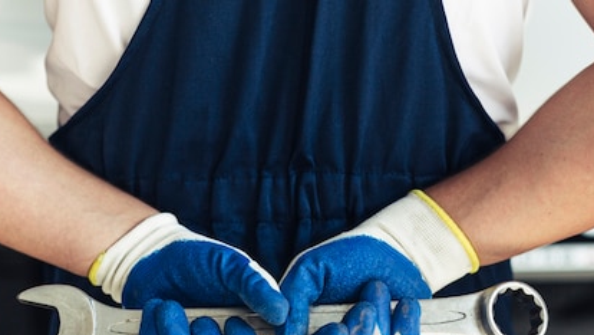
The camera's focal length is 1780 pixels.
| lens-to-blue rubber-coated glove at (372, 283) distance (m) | 1.3 |
